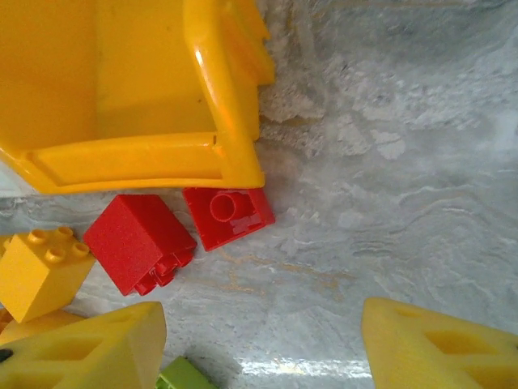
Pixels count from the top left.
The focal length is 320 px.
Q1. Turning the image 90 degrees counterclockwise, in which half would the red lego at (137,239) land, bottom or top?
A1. bottom

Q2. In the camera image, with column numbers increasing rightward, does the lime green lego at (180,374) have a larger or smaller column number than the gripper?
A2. smaller

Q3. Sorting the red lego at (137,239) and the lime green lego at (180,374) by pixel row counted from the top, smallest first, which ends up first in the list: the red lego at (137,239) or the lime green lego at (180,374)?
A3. the red lego

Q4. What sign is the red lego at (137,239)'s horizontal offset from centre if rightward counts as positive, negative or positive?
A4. negative

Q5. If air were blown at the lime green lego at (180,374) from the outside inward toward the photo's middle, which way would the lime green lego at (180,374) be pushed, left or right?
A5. right

